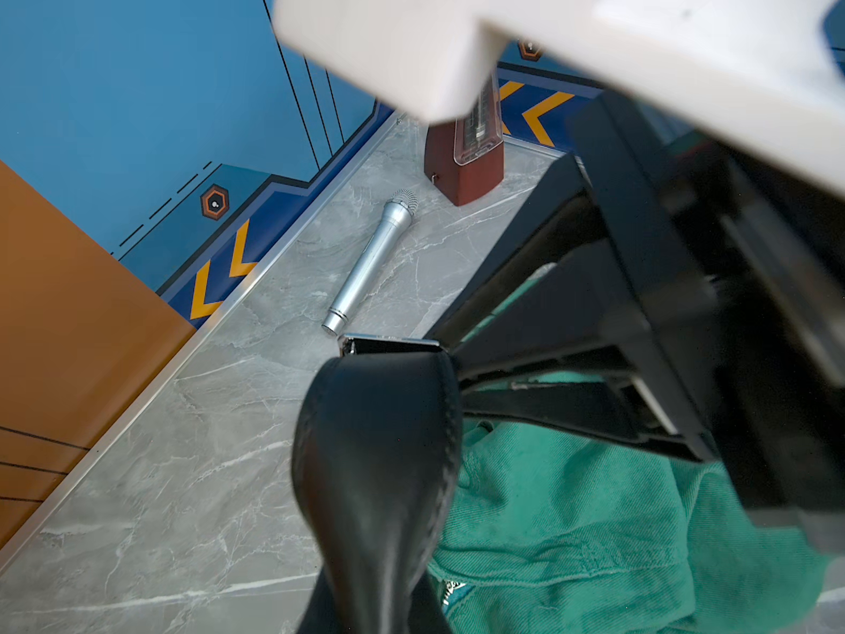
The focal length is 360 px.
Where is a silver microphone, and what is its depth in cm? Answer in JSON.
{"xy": [402, 206], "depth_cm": 52.9}
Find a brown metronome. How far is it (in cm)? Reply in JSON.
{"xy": [462, 143], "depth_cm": 50.8}
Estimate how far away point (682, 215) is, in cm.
6.9
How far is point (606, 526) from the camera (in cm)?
27.5
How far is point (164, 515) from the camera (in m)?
0.418
